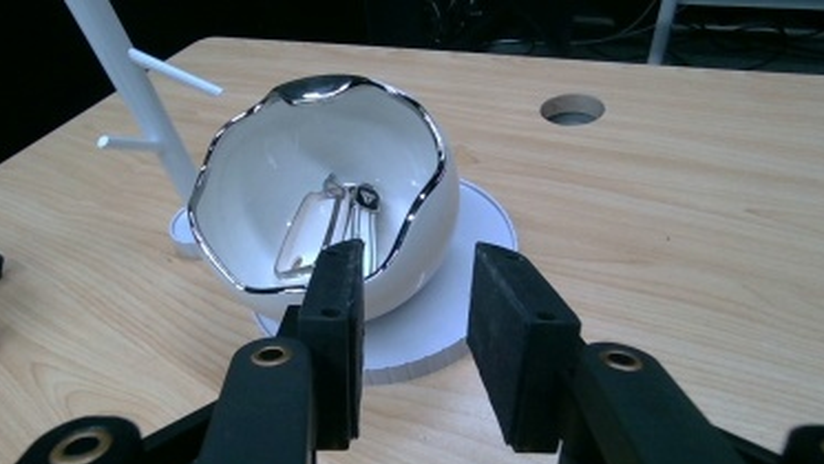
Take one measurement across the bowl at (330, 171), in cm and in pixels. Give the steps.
Real size ~ 13.5 cm
Edges: (191, 197), (458, 197)
Size in pixels = 458 - 191 = 267 px
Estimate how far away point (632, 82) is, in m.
0.402
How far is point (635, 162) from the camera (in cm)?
33.4
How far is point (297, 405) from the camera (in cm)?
6.0
